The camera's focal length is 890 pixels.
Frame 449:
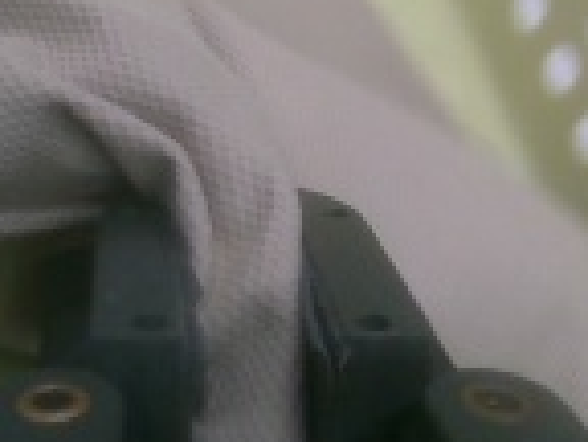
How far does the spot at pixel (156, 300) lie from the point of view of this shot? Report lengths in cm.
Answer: 7.5 cm.
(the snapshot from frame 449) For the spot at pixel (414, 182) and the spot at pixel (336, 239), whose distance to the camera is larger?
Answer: The spot at pixel (414, 182).
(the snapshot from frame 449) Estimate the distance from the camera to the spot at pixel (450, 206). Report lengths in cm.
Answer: 13.1 cm.
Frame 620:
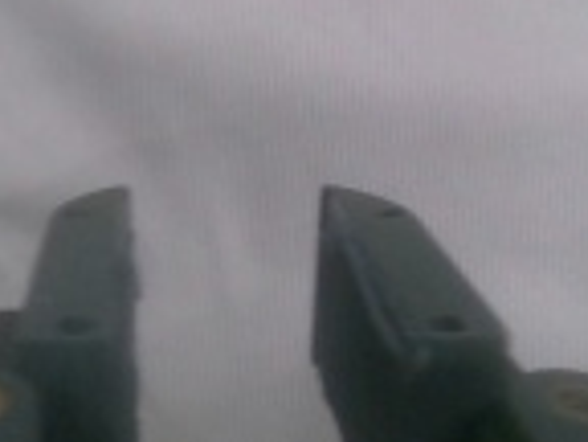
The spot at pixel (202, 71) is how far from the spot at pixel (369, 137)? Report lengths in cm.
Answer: 3.1 cm.
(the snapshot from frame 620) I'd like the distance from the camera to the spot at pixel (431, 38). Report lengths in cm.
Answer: 16.5 cm.
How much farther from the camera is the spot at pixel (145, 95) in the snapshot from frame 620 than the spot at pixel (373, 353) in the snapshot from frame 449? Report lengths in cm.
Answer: 8.3 cm.
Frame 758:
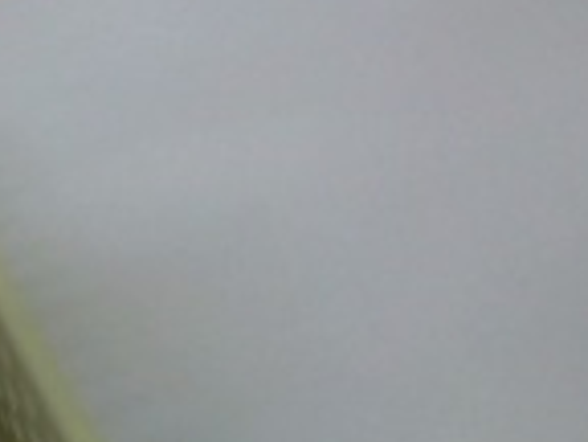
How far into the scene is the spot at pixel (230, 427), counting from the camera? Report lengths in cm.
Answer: 26.7 cm.
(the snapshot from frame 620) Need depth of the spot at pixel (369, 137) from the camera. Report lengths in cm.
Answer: 15.3 cm.
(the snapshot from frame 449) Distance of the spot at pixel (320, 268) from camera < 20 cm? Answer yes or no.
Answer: Yes.
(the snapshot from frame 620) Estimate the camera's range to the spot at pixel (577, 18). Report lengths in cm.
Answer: 16.9 cm.
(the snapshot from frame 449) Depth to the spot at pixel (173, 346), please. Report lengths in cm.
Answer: 7.1 cm.
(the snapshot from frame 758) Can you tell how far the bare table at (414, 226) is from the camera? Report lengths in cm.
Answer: 33.4 cm.
